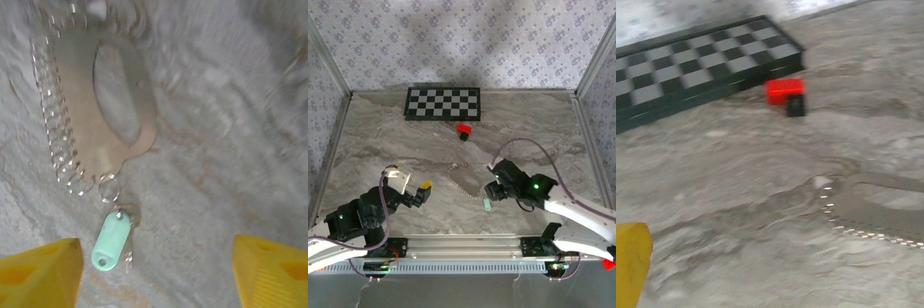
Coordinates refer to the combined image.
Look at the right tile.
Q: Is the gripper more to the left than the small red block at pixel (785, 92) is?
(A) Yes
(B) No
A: (B) No
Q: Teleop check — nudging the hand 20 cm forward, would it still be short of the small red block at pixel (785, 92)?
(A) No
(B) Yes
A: (B) Yes
